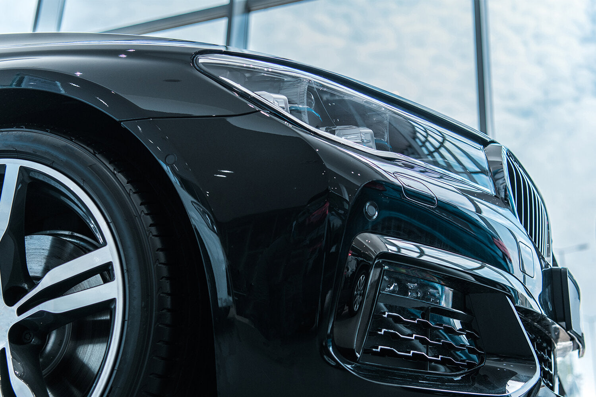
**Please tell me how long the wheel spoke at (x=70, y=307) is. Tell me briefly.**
That's around 7.0 inches.

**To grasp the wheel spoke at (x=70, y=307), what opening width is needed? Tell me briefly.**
1.7 inches, roughly.

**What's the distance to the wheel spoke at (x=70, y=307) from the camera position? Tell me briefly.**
44.6 inches.

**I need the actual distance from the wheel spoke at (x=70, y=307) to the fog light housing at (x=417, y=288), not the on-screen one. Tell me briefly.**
Somewhere around 24.0 inches.

